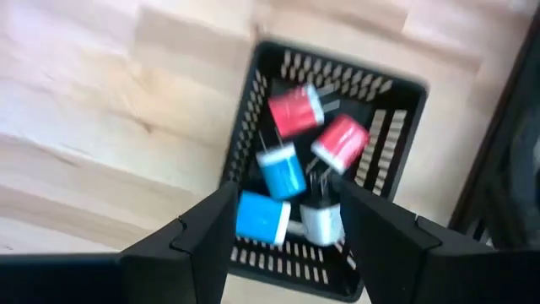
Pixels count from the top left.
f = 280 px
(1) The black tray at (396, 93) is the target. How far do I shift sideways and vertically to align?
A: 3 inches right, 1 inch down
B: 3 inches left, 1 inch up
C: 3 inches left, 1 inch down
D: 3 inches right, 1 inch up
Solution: D
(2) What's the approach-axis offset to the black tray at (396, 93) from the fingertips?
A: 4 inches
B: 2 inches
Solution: A
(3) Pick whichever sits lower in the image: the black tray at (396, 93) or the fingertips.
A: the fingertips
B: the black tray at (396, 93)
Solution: A
